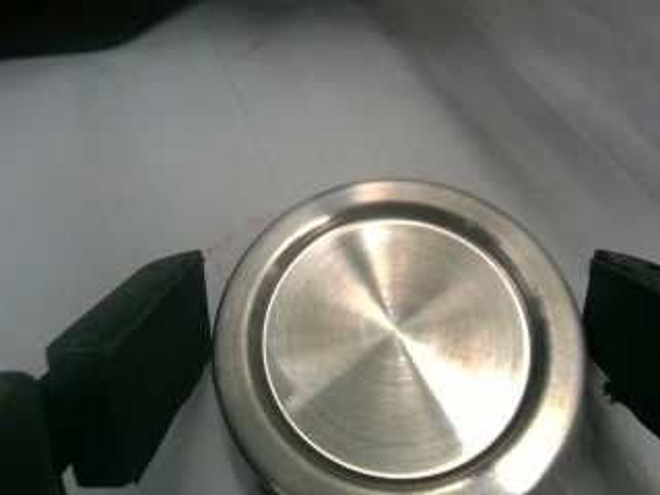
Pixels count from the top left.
**Question:** which one closer to camera, the spot at pixel x=312, y=81 or the spot at pixel x=246, y=357?
**Answer:** The spot at pixel x=246, y=357

**Question:** Determine whether the spot at pixel x=141, y=229 is positioned at a distance of less than 60 mm from the camera.
**Answer:** No

**Question:** Tell me how far it is between the spot at pixel x=312, y=81 and the spot at pixel x=246, y=357. Answer in millimetres.
**Answer:** 99 mm

**Question:** The spot at pixel x=491, y=469 — depth? Answer in millimetres.
**Answer:** 74 mm

**Question:** camera to the spot at pixel x=67, y=97 distance pls
Answer in millimetres.
**Answer:** 155 mm

